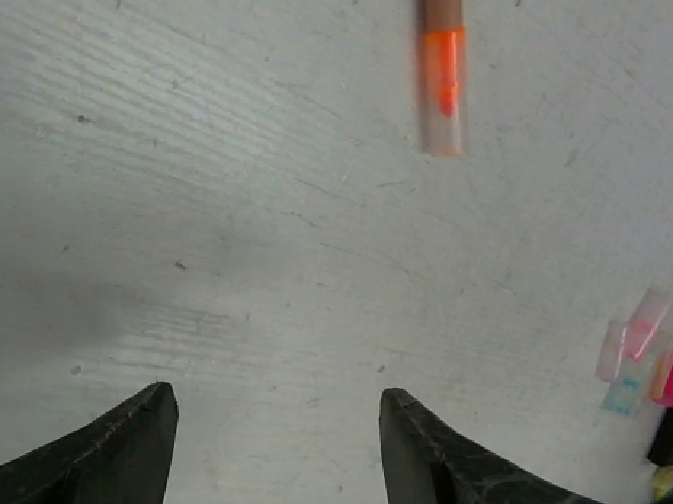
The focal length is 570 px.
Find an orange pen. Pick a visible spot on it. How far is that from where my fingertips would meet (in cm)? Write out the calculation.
Where the fingertips would meet: at (275, 401), depth: about 14.9 cm
Orange pen: at (444, 32), depth: about 17.4 cm
Ahead = object depth - fingertip depth = 17.4 - 14.9 = 2.5 cm
Right of the fingertips: about 5.1 cm
Down from the fingertips: about -11.0 cm
Distance = sqrt(ahead^2 + right^2 + down^2) = sqrt(2.5^2 + 5.1^2 + (-11.0)^2) = 12.4 cm
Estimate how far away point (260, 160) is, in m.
0.170
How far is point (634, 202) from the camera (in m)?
0.268
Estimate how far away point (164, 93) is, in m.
0.150
